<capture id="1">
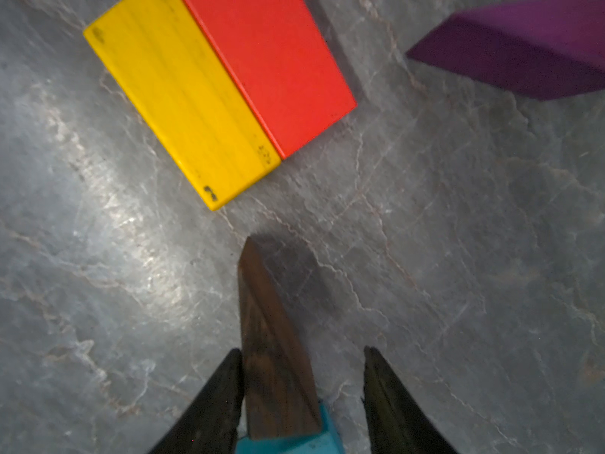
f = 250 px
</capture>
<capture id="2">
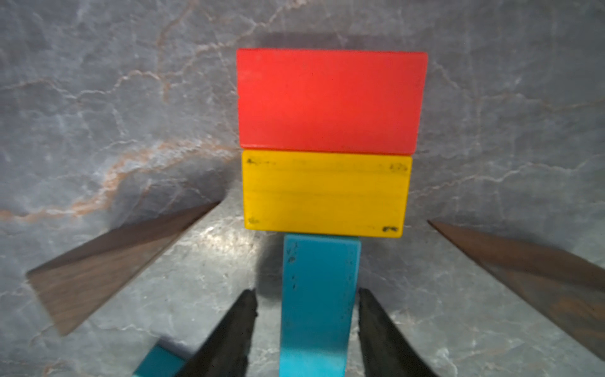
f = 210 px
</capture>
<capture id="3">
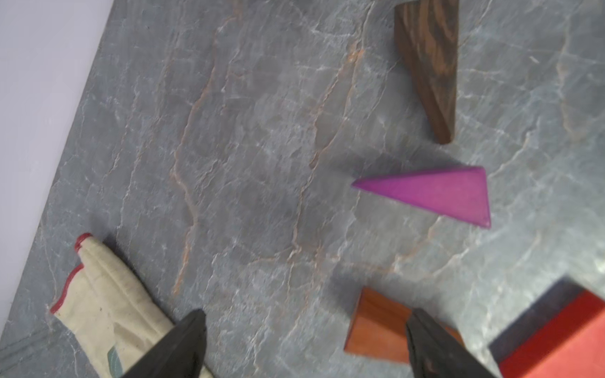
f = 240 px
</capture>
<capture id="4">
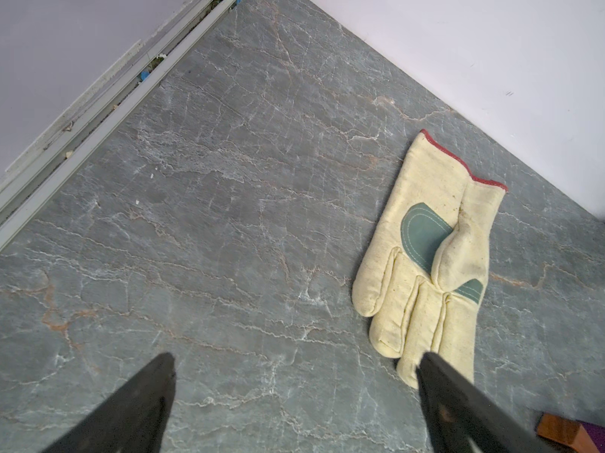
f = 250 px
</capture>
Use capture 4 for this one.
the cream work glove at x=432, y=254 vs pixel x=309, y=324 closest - pixel x=309, y=324
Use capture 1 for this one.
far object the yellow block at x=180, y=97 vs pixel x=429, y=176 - pixel x=429, y=176
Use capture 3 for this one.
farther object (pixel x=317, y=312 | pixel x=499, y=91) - pixel x=317, y=312
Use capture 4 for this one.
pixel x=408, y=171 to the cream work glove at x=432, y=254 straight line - 3.5 inches
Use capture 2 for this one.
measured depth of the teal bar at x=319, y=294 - 3.3 inches
